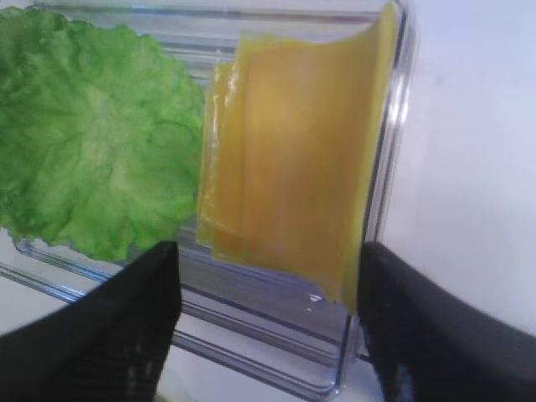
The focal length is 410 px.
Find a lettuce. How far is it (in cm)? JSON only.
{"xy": [101, 110], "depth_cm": 21.2}
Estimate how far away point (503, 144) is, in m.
0.173
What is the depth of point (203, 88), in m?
0.196
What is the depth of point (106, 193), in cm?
21.3
